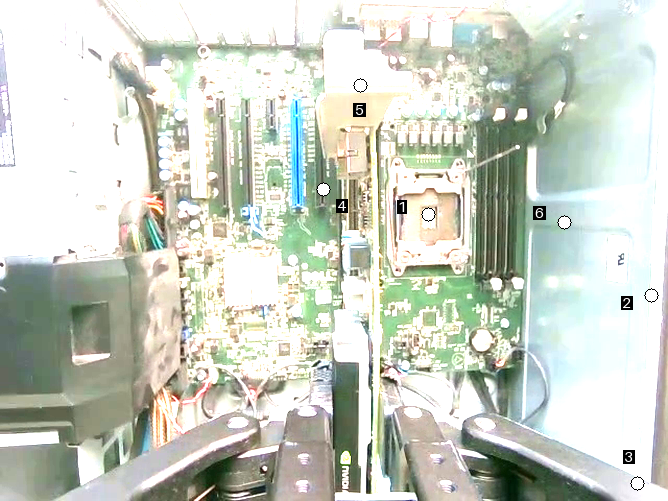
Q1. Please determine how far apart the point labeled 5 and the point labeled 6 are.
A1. About 10.6 in.

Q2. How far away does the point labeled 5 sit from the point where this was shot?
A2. Depth: 4.7 in.

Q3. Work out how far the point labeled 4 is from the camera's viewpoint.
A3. 13.9 in from the camera.

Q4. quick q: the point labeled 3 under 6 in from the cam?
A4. Yes.

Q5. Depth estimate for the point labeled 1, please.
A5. It's 14.3 in away.

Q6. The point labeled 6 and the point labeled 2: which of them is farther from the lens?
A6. The point labeled 6 is deeper.

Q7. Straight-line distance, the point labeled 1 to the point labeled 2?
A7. It's about 6.8 in.

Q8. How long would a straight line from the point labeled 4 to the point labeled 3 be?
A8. Straight line: 11.9 in.

